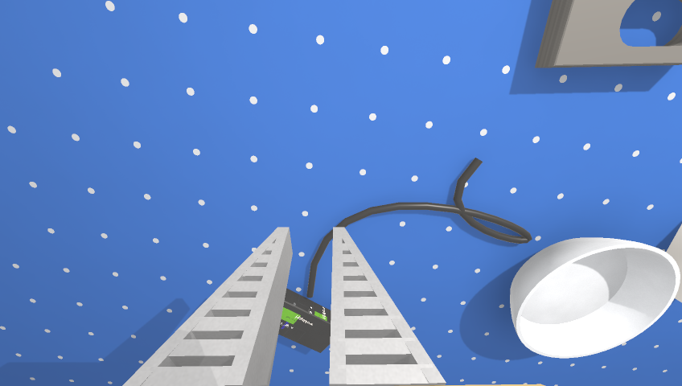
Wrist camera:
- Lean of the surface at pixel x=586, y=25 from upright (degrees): 90
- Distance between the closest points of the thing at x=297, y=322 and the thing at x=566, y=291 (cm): 14.5
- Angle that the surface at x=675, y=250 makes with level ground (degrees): 90
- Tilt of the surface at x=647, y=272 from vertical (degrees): 26
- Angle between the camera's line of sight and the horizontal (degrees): 67
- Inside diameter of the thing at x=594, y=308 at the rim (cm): 11.9
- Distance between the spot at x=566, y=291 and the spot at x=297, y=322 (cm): 24.7
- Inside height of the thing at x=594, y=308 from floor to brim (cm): 2.4
